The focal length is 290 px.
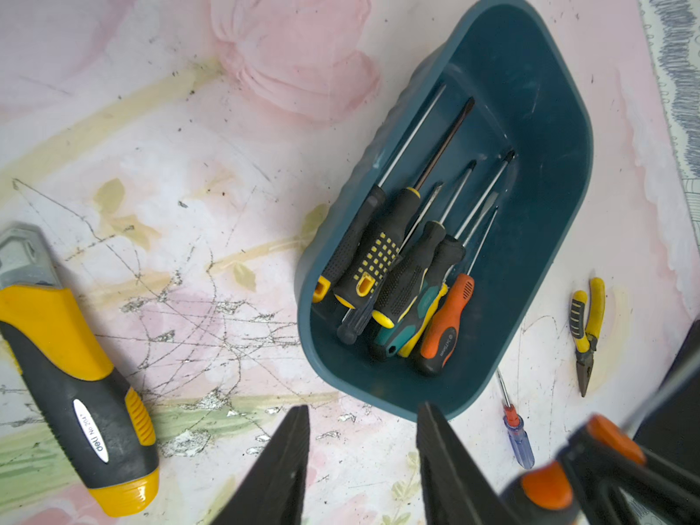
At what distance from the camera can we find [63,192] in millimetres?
157

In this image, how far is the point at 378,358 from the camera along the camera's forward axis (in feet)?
0.740

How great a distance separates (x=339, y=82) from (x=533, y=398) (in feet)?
1.322

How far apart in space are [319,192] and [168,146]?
9.1cm

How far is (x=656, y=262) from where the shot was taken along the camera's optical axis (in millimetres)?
437

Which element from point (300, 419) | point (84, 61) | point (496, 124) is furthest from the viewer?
point (496, 124)

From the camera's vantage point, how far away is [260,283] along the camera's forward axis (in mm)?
205

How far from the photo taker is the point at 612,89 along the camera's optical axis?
12.54 inches

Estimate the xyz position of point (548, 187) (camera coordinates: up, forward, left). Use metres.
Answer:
(0.061, 0.246, -0.172)

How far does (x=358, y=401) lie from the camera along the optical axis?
0.841 ft

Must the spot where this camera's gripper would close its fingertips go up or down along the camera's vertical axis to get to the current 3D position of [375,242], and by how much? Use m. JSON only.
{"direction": "up", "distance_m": 0.062}

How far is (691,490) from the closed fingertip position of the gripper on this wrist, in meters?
0.132

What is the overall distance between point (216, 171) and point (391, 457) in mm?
277

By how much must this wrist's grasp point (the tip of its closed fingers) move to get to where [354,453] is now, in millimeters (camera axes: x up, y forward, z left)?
(-110, 169, 0)

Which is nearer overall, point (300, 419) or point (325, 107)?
point (300, 419)

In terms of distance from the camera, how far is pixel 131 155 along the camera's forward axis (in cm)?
16.5

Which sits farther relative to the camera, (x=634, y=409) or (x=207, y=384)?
(x=634, y=409)

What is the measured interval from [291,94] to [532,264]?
0.215 metres

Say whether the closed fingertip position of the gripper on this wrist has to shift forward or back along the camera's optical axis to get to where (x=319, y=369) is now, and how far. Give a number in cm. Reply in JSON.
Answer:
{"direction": "forward", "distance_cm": 6.2}

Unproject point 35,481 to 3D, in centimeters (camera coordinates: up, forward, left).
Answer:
(-11.5, 17.7, 17.7)

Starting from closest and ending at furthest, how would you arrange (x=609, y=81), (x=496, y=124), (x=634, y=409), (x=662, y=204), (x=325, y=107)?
1. (x=325, y=107)
2. (x=496, y=124)
3. (x=609, y=81)
4. (x=662, y=204)
5. (x=634, y=409)

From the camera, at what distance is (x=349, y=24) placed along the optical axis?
0.195 meters

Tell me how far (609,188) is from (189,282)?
0.464 metres

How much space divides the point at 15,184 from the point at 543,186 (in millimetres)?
349

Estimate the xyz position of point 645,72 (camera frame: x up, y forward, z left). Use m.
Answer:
(0.218, 0.339, -0.364)

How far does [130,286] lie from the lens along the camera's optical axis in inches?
6.94

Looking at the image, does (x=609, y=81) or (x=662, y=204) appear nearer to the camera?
(x=609, y=81)
